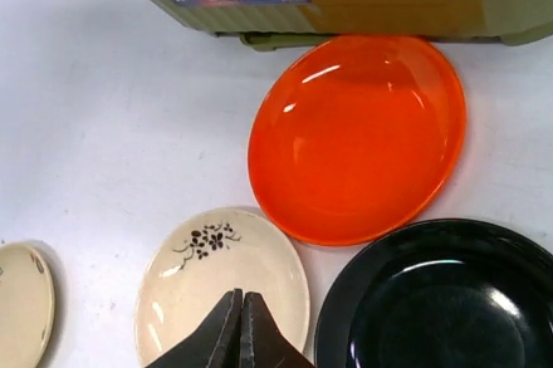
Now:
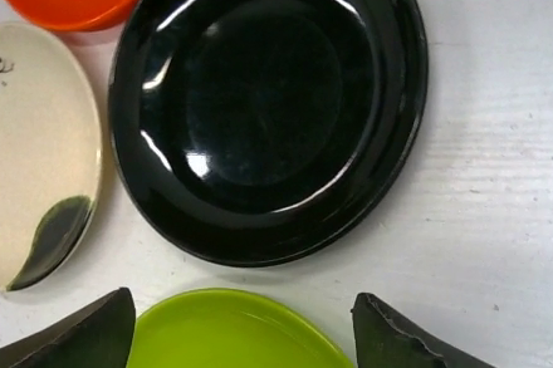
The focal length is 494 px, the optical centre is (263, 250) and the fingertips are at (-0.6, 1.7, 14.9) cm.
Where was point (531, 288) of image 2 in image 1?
out of view
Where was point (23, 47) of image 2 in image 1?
[255, 230]
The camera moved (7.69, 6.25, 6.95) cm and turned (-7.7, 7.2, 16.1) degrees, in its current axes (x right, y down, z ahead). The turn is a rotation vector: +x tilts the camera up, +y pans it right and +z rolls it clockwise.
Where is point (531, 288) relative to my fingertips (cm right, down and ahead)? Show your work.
Same point in image 1: out of view, so can't triangulate
Depth by eye ≈ 17.7 cm
Right of the camera = (x − centre x) × depth ÷ focal length = (531 − 263) × 17.7 ÷ 494 = 9.6 cm
Down from the camera = (y − centre y) × depth ÷ focal length = (288 − 250) × 17.7 ÷ 494 = 1.4 cm
From the fingertips = (right, down, depth) − fingertips = (9.6, 1.4, 17.7) − (-0.6, 1.7, 14.9) = (10.2, -0.3, 2.8) cm
Is that point where the fingertips would close? no
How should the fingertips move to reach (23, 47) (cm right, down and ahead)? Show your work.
Same point in image 1: (255, 230)
Lens distortion: small
Corrected for the turn = (255, 230) rotated by (7.7, -7.2, -16.1) degrees = (178, 175)
Parallax in x = 178 − 23 = 155 px
Pixels from centre = 178 − 263 = -85 px
Depth = (focal length × move right − pixels from centre × move ahead) ÷ parallax = (494 × 7.69 − (-85) × 6.95) ÷ 155 = (3798.86 − (-590.75)) ÷ 155 = 4389.61 ÷ 155 = 28.3 cm
Right of the camera ≈ -13.9 cm
Down from the camera ≈ -11.8 cm
From the fingertips = (right, down, depth) − fingertips = (-13.9, -11.8, 28.3) − (-0.6, 1.7, 14.9) = (-13.3, -13.5, 13.4) cm
Is that point where the fingertips would close? no
